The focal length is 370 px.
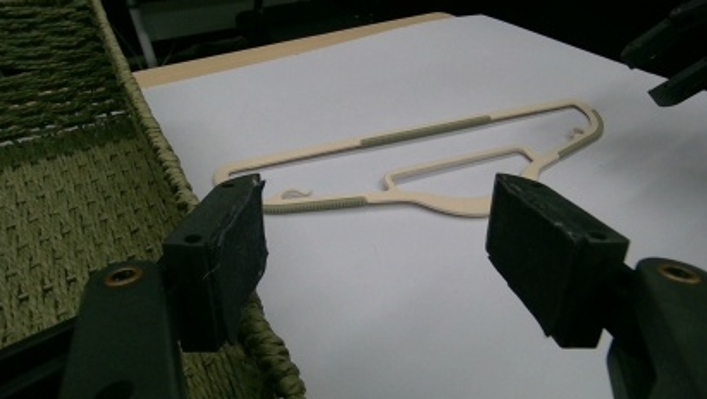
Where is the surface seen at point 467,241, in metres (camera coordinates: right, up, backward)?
(0.085, -0.032, -0.280)

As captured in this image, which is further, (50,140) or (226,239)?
(50,140)

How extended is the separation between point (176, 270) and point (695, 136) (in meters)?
0.538

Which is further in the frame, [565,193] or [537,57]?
[537,57]

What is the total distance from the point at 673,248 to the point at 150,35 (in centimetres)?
180.3

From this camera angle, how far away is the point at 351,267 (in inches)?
10.13

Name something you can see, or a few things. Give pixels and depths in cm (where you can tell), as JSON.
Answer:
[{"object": "hanger", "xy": [436, 167]}, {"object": "basket wall", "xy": [153, 141], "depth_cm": 15.1}]

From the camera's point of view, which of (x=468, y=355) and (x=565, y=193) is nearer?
(x=468, y=355)

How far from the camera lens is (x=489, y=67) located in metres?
0.522

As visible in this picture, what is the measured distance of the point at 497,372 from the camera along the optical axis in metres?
0.208

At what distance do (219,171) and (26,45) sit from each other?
0.591 ft

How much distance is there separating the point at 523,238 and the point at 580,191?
291 millimetres

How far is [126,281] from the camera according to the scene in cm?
6.9

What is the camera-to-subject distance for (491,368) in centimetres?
21.0

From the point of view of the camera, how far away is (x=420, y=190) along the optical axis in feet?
1.053

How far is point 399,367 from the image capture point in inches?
8.20

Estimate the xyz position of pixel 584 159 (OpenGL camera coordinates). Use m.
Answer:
(0.228, 0.040, -0.367)

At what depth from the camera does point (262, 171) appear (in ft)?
1.087
